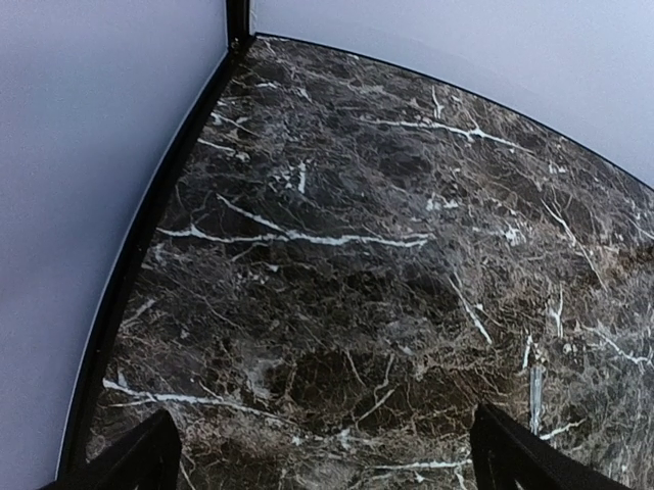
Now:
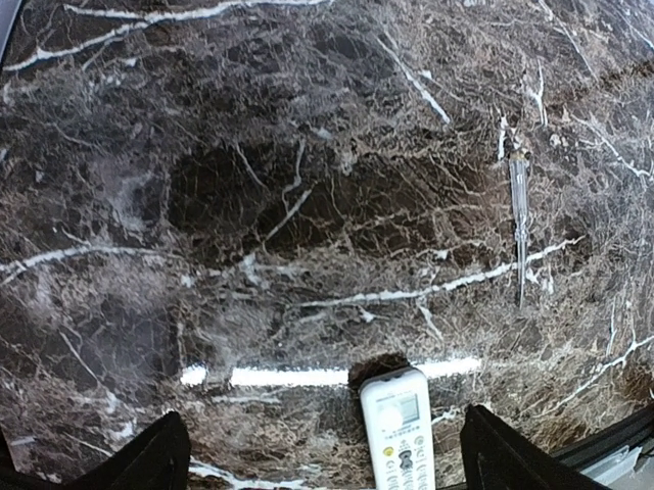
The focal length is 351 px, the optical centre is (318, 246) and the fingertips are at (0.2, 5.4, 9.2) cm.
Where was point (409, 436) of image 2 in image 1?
out of view
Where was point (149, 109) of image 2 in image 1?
[286, 311]
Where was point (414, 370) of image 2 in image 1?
out of view
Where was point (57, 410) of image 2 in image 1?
out of view
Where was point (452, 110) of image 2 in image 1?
[494, 334]
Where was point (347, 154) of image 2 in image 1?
[421, 366]
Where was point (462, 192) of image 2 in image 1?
[494, 393]
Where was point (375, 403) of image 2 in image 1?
out of view
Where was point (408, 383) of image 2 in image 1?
out of view
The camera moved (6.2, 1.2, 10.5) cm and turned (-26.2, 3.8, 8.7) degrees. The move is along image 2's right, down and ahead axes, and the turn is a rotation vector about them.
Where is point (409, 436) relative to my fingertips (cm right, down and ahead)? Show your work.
In image 1: out of view, so can't triangulate
Depth by eye ≈ 22.5 cm
Right of the camera ≈ 6.6 cm
Down from the camera ≈ 13.9 cm
Offset = (right, down, depth) - fingertips = (6.6, 13.9, 22.5) - (0.2, 5.4, 9.2) = (6.4, 8.5, 13.3) cm
If I closed now, would that point be between the fingertips? no
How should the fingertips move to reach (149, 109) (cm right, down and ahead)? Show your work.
In image 1: (286, 311)
Lens distortion: too large to triangulate
Depth by eye ≈ 20.7 cm
Right of the camera ≈ -11.5 cm
Down from the camera ≈ -9.3 cm
Offset = (right, down, depth) - fingertips = (-11.5, -9.3, 20.7) - (0.2, 5.4, 9.2) = (-11.7, -14.7, 11.5) cm
If I closed now, would that point be between the fingertips? no
